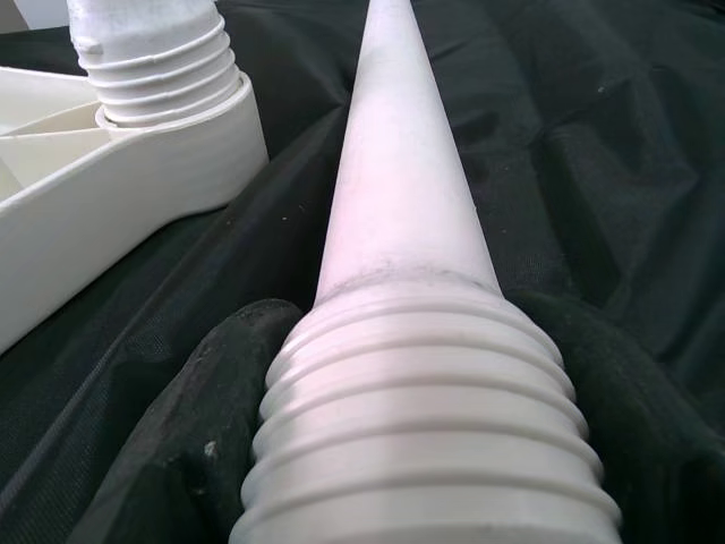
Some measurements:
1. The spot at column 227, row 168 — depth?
169 mm
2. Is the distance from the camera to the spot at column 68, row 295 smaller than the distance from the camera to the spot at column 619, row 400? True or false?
False
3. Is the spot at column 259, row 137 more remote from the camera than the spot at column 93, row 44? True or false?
True
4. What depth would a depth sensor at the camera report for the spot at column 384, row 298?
66 mm
